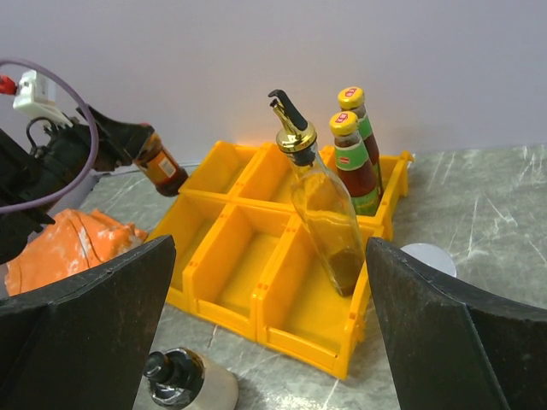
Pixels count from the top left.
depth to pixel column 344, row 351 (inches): 14.2
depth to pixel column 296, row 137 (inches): 11.1
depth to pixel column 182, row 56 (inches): 22.4
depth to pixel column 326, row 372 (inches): 16.0
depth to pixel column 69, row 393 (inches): 3.1
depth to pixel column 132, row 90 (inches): 25.9
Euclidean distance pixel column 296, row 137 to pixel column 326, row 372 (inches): 11.5
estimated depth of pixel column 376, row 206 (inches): 18.0
